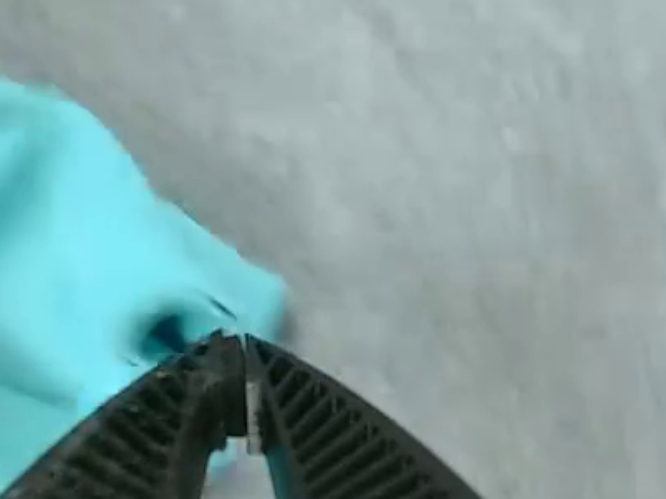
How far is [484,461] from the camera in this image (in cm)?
25.9

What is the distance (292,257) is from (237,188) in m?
0.029

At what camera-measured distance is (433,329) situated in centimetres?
25.8

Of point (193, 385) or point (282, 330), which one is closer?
point (193, 385)

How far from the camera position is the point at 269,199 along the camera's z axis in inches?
9.67

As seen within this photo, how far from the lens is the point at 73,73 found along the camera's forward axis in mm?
231

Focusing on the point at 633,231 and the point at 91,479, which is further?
the point at 633,231

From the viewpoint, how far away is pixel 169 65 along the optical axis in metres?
0.240

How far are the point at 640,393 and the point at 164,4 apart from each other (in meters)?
0.215

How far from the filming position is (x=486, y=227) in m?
0.267

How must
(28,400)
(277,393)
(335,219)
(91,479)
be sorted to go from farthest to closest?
(335,219) → (28,400) → (277,393) → (91,479)

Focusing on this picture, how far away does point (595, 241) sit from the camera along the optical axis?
27.9cm

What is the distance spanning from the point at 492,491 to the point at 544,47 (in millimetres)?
160

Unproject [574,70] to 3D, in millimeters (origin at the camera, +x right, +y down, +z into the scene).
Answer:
(89, -66, 282)

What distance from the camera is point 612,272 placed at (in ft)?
0.920

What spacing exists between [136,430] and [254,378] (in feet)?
0.079

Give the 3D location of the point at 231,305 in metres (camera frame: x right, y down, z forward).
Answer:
(-0.031, 0.017, 0.225)

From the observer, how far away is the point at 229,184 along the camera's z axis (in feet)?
0.794

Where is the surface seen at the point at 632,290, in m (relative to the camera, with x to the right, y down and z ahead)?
(0.110, 0.015, 0.282)

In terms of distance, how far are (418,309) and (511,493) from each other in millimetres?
71

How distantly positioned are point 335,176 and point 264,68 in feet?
0.140

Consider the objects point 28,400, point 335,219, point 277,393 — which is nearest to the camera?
point 277,393
